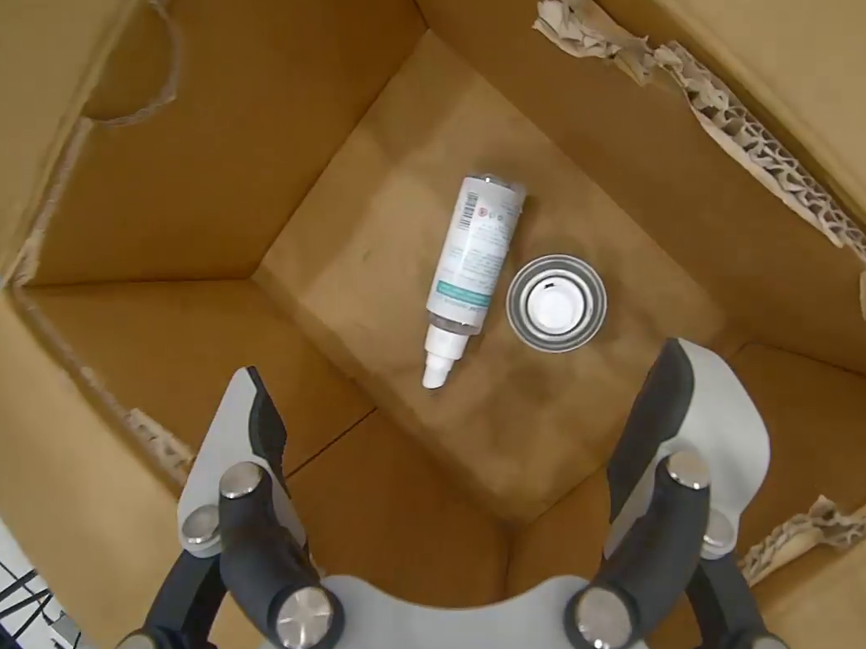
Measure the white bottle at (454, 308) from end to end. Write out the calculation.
Real span: about 14.4 cm
Edge pixels: (428, 388), (497, 179)
Span in pixels = sqrt((497 - 428)^2 + (388 - 179)^2) = 220 px
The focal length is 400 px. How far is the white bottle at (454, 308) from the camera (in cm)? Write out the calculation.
Depth = focal length * real span / span in pixels = 400 * 14.4 / 220 = 26.2 cm
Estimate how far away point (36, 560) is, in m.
0.181
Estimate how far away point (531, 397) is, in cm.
28.7
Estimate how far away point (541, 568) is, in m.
0.243
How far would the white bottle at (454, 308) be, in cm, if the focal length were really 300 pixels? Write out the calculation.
Depth = focal length * real span / span in pixels = 300 * 14.4 / 220 = 19.6 cm
